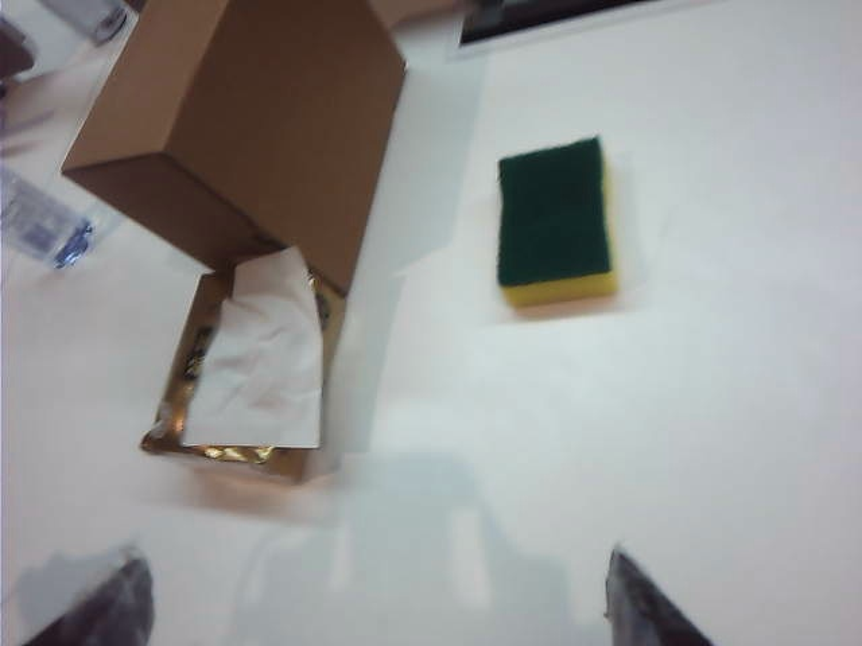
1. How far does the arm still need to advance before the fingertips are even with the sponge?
approx. 282 mm
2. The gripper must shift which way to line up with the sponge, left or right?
right
